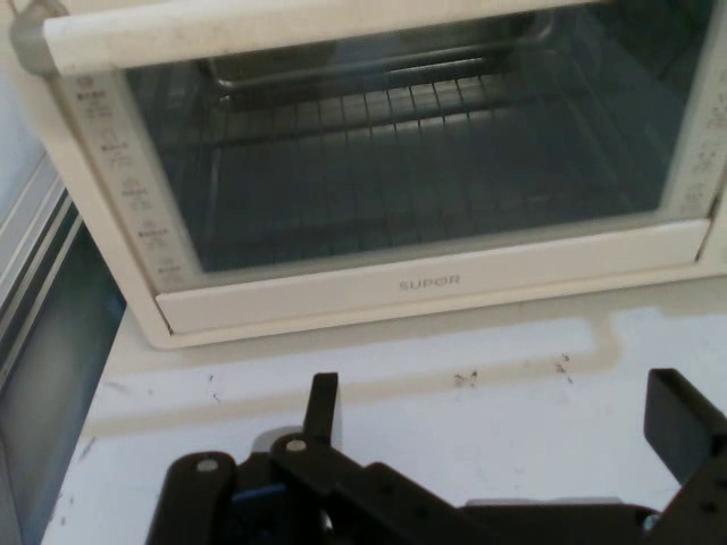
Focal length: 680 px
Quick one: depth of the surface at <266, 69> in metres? approx. 0.696 m
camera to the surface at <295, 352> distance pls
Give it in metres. approx. 0.541 m
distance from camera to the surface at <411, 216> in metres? approx. 0.561 m
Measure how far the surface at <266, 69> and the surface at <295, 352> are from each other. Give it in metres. approx. 0.313 m
